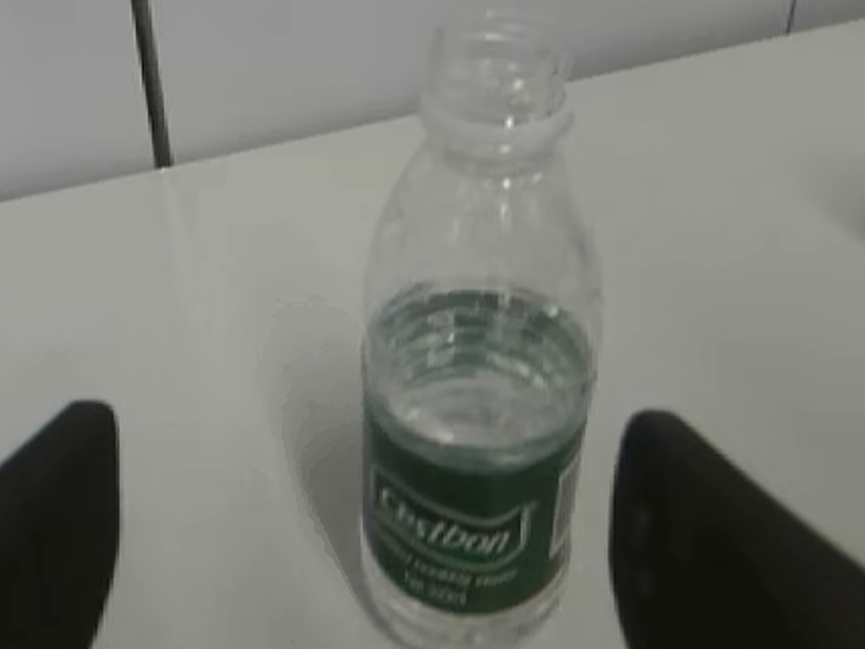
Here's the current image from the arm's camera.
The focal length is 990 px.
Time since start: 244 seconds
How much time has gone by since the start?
244 seconds have gone by since the start.

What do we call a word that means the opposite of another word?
It is called an antonym.

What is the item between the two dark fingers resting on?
The bottle is resting on a white surface.

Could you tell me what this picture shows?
A clear plastic bottle with a green label stands on a white surface, with two dark gripper fingers at the lower edges of the view.

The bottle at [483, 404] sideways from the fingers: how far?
right: 2.6 cm

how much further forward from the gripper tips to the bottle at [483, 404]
9.4 cm

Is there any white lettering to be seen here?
Yes, there is white lettering on the label.

